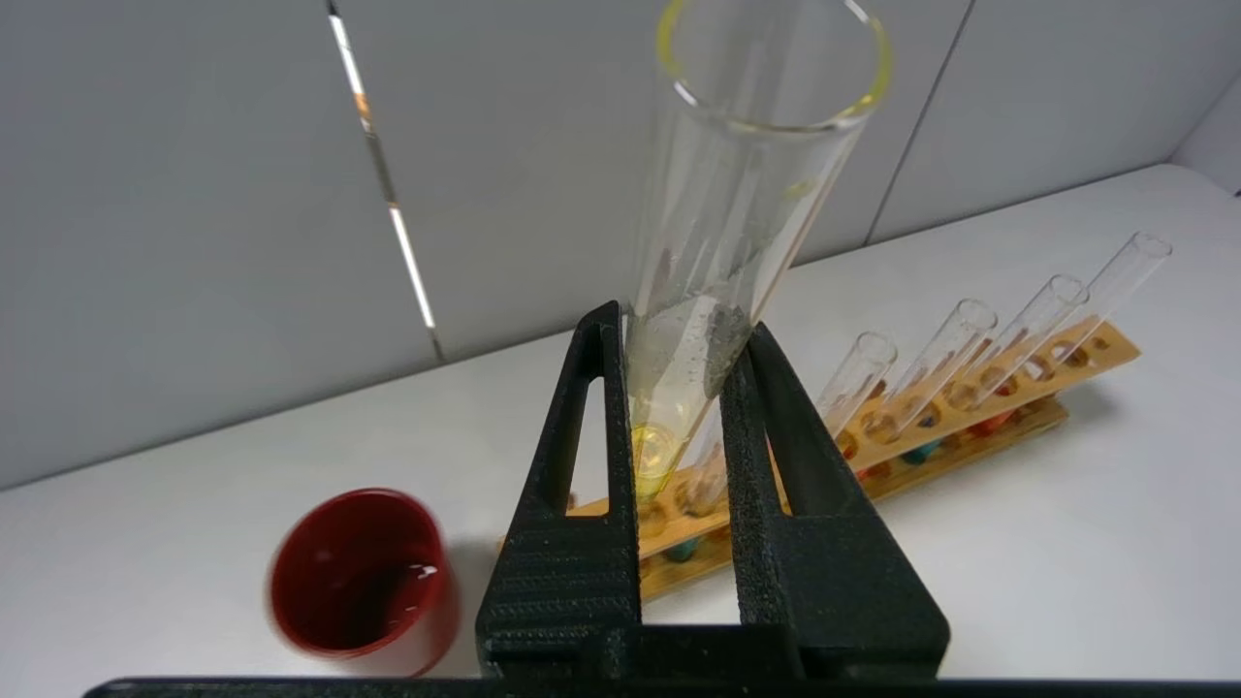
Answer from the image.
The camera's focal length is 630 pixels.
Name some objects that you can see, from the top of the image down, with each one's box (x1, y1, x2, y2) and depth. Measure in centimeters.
1. wooden test tube rack: [568, 323, 1140, 600]; 42.0 cm
2. red cup: [269, 489, 459, 676]; 36.5 cm

